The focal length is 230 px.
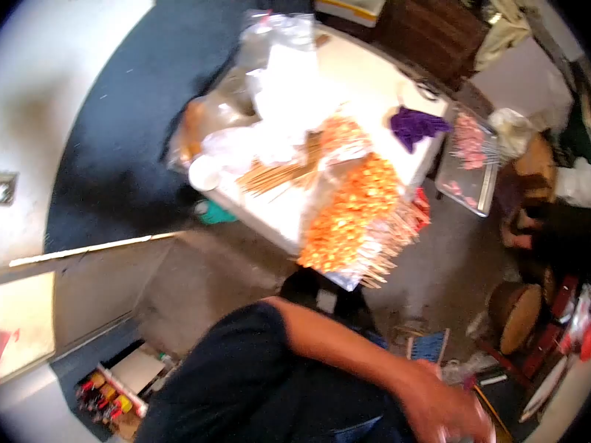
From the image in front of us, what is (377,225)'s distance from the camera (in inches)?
26.57

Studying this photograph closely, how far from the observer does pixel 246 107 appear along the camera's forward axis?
63.2 cm

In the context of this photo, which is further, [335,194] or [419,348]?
[419,348]

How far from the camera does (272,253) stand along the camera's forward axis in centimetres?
126.7

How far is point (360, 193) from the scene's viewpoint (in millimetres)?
618

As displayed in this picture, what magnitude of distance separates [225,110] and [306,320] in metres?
0.688

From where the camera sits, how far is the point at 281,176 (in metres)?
0.719

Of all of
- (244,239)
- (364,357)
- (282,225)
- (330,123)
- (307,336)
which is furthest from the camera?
(244,239)

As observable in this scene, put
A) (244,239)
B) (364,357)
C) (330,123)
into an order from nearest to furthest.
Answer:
(364,357), (330,123), (244,239)

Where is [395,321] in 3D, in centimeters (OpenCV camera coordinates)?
(59.1, 58.0, 114.3)

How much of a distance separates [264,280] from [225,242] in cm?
32.3

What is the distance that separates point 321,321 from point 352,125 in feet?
1.844

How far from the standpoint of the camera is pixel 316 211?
2.325 ft

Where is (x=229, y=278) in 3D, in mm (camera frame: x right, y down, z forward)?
(-396, 345, 1303)

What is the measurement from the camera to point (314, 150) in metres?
0.693

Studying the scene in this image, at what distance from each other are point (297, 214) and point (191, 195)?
2.024ft

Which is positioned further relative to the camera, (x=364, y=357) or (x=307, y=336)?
(x=307, y=336)

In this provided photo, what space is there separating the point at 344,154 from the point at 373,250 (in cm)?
31.2

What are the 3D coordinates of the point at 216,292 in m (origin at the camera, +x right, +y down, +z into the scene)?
(-0.498, 0.449, 1.323)

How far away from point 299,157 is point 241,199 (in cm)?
23.6

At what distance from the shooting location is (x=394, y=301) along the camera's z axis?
1146mm

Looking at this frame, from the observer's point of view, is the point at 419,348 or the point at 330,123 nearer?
the point at 330,123

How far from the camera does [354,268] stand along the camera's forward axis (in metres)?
0.702
